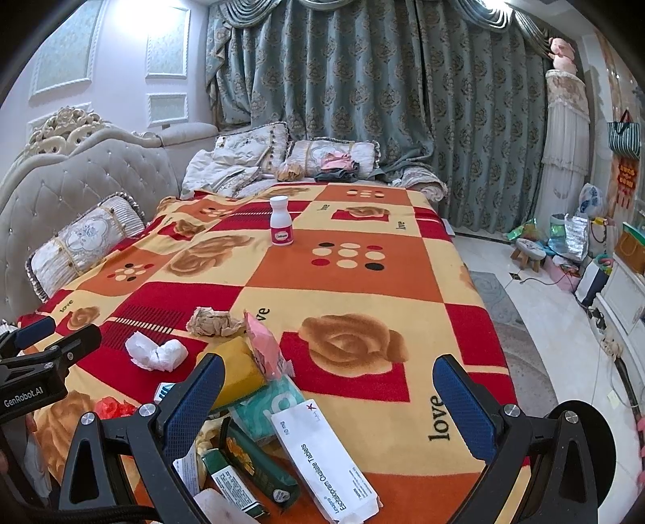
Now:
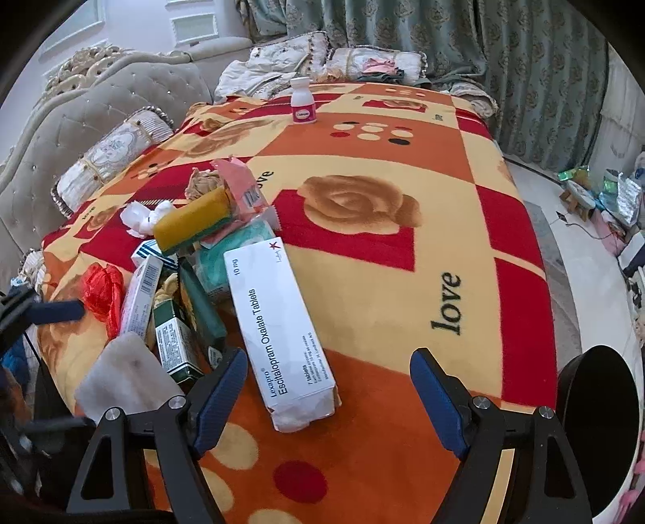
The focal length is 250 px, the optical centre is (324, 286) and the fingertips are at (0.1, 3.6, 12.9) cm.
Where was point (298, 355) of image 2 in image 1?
[348, 483]
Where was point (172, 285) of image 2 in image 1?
[209, 434]
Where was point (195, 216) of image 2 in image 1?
[239, 385]
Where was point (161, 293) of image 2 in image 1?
[201, 440]
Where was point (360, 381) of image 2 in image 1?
[388, 487]
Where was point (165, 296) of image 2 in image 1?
[207, 444]
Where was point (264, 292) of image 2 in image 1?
[313, 445]
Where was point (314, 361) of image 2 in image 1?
[360, 485]
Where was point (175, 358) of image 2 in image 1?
[244, 499]
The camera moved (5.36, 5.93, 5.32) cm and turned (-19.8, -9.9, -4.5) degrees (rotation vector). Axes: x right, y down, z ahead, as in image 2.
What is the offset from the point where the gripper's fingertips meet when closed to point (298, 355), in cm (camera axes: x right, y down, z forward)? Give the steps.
In image 1: (348, 483)
Lens distortion: noticeable, but triangulation still works here
Without the rotation = (348, 483) rotated by (19.8, 9.9, 4.5) degrees = (375, 375)
Parallax in x = 375 − 298 = 77 px
Pixels from centre = 375 − 324 = 51 px
Depth = (focal length × move right − pixels from centre × move ahead) / parallax = (250 × 5.36 − 51 × 5.32) / 77 = (1340 − 271.32) / 77 = 1068.68 / 77 = 13.9 cm
Right of the camera ≈ -1.5 cm
Down from the camera ≈ 4.0 cm
From the fingertips = (right, down, depth) − fingertips = (-1.5, 4.0, 13.9) − (0.1, 3.6, 12.9) = (-1.6, 0.4, 1.0) cm
Would closing now pinch that exact spot? maybe
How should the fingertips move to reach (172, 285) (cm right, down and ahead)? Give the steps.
In image 1: (209, 434)
Lens distortion: noticeable, but triangulation still works here
Without the rotation = (209, 434) rotated by (19.8, 9.9, 4.5) degrees = (262, 323)
Parallax in x = 262 − 172 = 90 px
Pixels from centre = 262 − 324 = -62 px
Depth = (focal length × move right − pixels from centre × move ahead) / parallax = (250 × 5.36 − (-62) × 5.32) / 90 = (1340 − (-329.84)) / 90 = 1669.84 / 90 = 18.6 cm
Right of the camera ≈ -13.1 cm
Down from the camera ≈ -0.1 cm
From the fingertips = (right, down, depth) − fingertips = (-13.1, -0.1, 18.6) − (0.1, 3.6, 12.9) = (-13.2, -3.7, 5.7) cm
Would closing now pinch that exact spot? no
